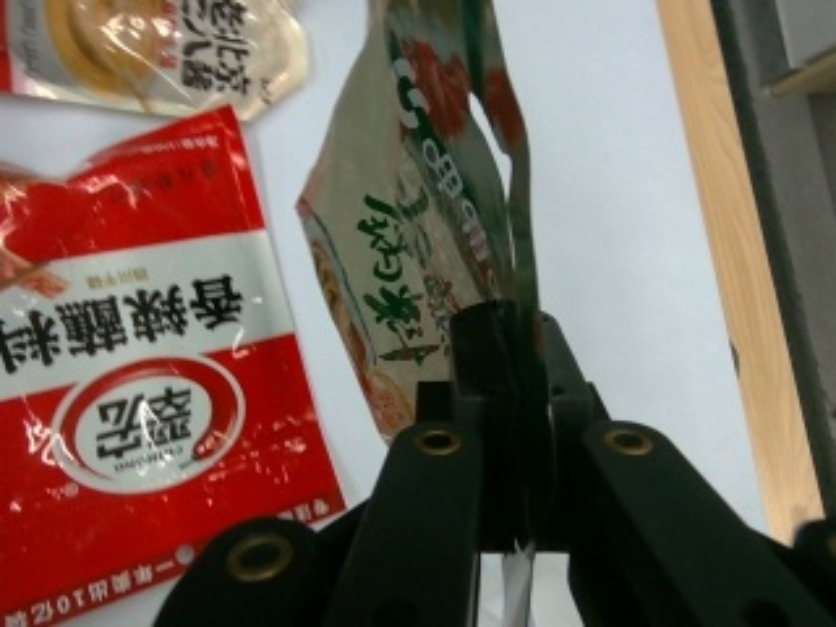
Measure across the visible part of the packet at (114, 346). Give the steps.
True span ≈ 19.3 cm
Edges: (77, 174), (165, 577)
Span in pixels = √((165 - 77)² + (577 - 174)²) = 412 px
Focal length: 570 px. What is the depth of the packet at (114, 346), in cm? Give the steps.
Depth = focal length · true span / span in pixels = 570 · 19.3 / 412 = 26.7 cm
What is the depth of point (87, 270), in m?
0.267
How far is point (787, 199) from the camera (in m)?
1.380
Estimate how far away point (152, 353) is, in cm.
28.1
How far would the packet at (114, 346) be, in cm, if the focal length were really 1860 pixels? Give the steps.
Depth = focal length · true span / span in pixels = 1860 · 19.3 / 412 = 87.1 cm
